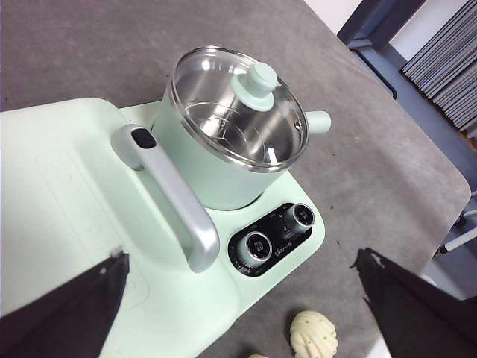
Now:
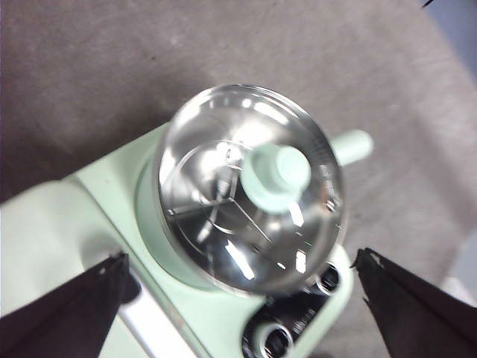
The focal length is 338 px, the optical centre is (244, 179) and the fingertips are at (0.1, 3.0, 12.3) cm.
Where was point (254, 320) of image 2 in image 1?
[239, 234]
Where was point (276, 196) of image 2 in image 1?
[257, 98]
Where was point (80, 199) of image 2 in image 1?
[114, 110]
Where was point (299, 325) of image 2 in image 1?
[279, 251]
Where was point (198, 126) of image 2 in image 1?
[202, 79]
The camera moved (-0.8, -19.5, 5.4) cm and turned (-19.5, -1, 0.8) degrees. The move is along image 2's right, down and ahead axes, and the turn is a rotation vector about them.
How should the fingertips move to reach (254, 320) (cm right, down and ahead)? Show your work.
In image 1: (239, 234)
Lens distortion: small
Without the rotation = (239, 234) rotated by (19.5, 1, -0.8) degrees = (245, 118)
Shift in y = 118 - 320 = -202 px
Pixels from centre = 118 - 179 = -61 px
Depth = (focal length · move down - pixels from centre · move ahead) / shift = (338 · (-19.5) - (-61) · 5.4) / (-202) = (-6591 - (-329.4)) / (-202) = -6261.6 / (-202) = 31.0 cm
Right of the camera = (x - centre x) · depth / focal length = (254 - 244) · 31.0 / 338 = 0.9 cm
Down from the camera = (y - centre y) · depth / focal length = (320 - 179) · 31.0 / 338 = 12.9 cm
From the fingertips = (right, down, depth) - fingertips = (0.9, 12.9, 31.0) - (0.1, 3.0, 12.3) = (0.8, 9.9, 18.7) cm
Is that point where the fingertips would close? no
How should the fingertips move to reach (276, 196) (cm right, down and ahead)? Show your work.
In image 1: (257, 98)
Lens distortion: small
Without the rotation = (257, 98) rotated by (19.5, 1, -0.8) degrees = (263, -41)
Shift in y = -41 - 196 = -237 px
Pixels from centre = -41 - 179 = -220 px
Depth = (focal length · move down - pixels from centre · move ahead) / shift = (338 · (-19.5) - (-220) · 5.4) / (-237) = (-6591 - (-1188)) / (-237) = -5403 / (-237) = 22.8 cm
Right of the camera = (x - centre x) · depth / focal length = (276 - 244) · 22.8 / 338 = 2.2 cm
Down from the camera = (y - centre y) · depth / focal length = (196 - 179) · 22.8 / 338 = 1.1 cm
From the fingertips = (right, down, depth) - fingertips = (2.2, 1.1, 22.8) - (0.1, 3.0, 12.3) = (2.1, -1.9, 10.5) cm
Is that point where the fingertips would close? no
